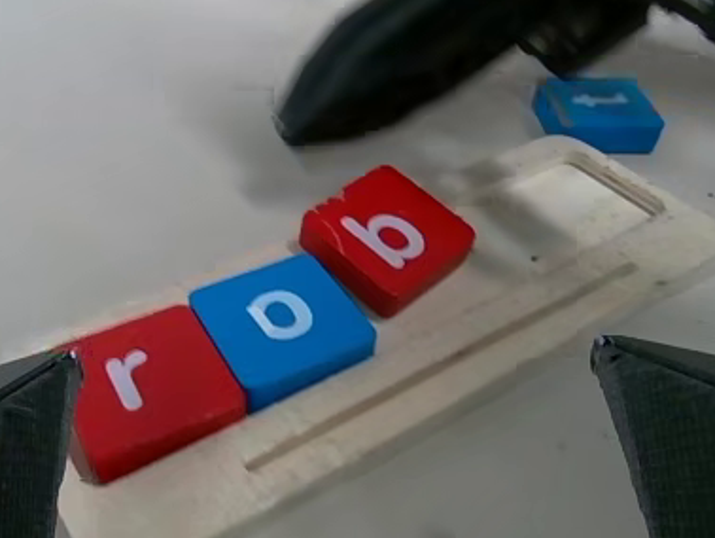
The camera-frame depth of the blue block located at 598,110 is 22.9 centimeters.
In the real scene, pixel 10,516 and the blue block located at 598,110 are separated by 20.2 centimeters, point to point.
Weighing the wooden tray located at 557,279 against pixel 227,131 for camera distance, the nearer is the wooden tray located at 557,279.
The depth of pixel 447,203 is 19.9 centimeters.
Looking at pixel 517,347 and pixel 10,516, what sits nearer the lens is pixel 10,516.
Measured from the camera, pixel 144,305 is 16.4 centimeters away.
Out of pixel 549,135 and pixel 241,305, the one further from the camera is pixel 549,135.
